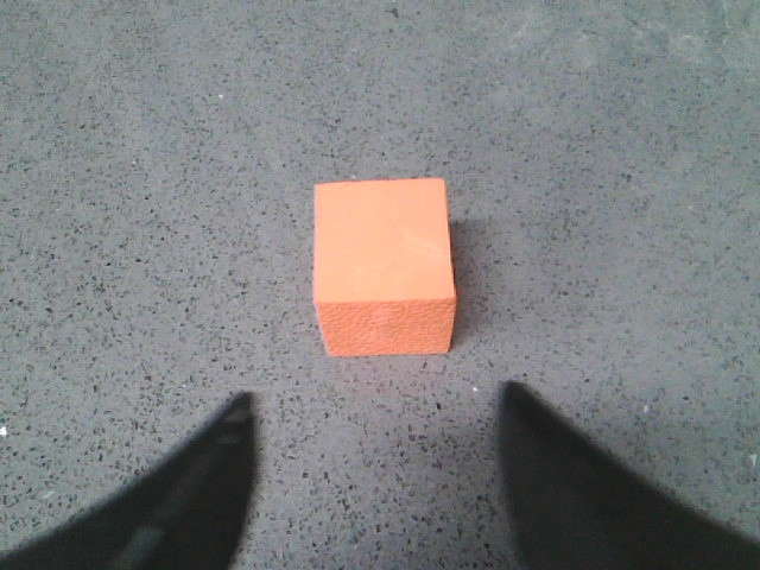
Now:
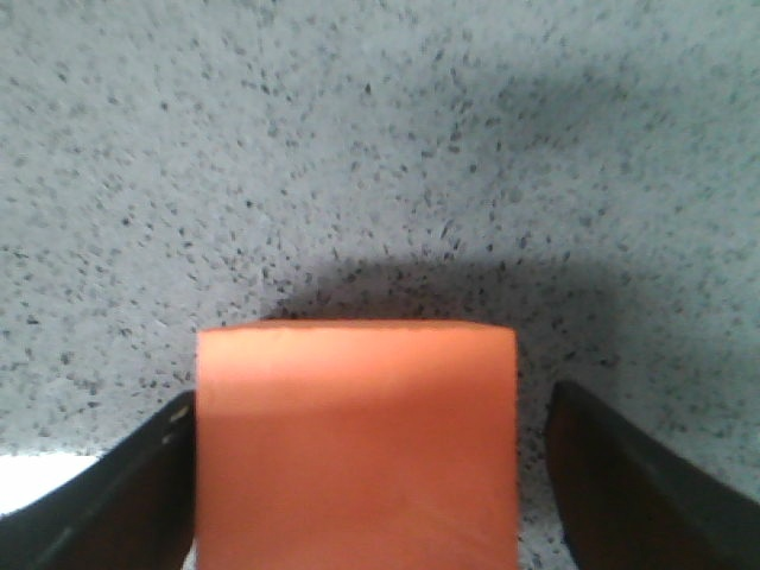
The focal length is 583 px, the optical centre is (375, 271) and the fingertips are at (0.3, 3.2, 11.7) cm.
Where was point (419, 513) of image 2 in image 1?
[408, 240]
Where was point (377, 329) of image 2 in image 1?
[387, 182]
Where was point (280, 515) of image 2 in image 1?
[350, 245]
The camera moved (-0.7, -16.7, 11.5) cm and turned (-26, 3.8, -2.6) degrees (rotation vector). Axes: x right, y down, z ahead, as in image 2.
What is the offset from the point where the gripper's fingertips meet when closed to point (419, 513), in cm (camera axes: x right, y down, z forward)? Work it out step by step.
Same point in image 1: (408, 240)
Lens distortion: small
Without the rotation = (408, 240) rotated by (26, -3.8, 2.6) degrees = (379, -51)
Shift in y = -51 − 513 = -564 px
Pixels from centre = -51 − 271 = -322 px
Depth = (focal length × move down − pixels from centre × move ahead) ÷ shift = (583 × (-16.7) − (-322) × 11.5) ÷ (-564) = (-9736.1 − (-3703)) ÷ (-564) = -6033.1 ÷ (-564) = 10.7 cm
Right of the camera = (x − centre x) × depth ÷ focal length = (419 − 375) × 10.7 ÷ 583 = 0.8 cm
Down from the camera = (y − centre y) × depth ÷ focal length = (513 − 271) × 10.7 ÷ 583 = 4.4 cm
Offset = (right, down, depth) − fingertips = (0.8, 4.4, 10.7) − (0.3, 3.2, 11.7) = (0.5, 1.2, -1.0) cm
Between the fingers? yes
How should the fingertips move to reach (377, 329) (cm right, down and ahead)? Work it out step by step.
Same point in image 1: (387, 182)
Lens distortion: small
Without the rotation = (387, 182) rotated by (26, -3.8, 2.6) degrees = (358, -133)
Shift in y = -133 − 329 = -462 px
Pixels from centre = -133 − 271 = -404 px
Depth = (focal length × move down − pixels from centre × move ahead) ÷ shift = (583 × (-16.7) − (-404) × 11.5) ÷ (-462) = (-9736.1 − (-4646)) ÷ (-462) = -5090.1 ÷ (-462) = 11.0 cm
Right of the camera = (x − centre x) × depth ÷ focal length = (377 − 375) × 11.0 ÷ 583 = 0.0 cm
Down from the camera = (y − centre y) × depth ÷ focal length = (329 − 271) × 11.0 ÷ 583 = 1.1 cm
Offset = (right, down, depth) − fingertips = (0.0, 1.1, 11.0) − (0.3, 3.2, 11.7) = (-0.3, -2.1, -0.7) cm
Between the fingers? no
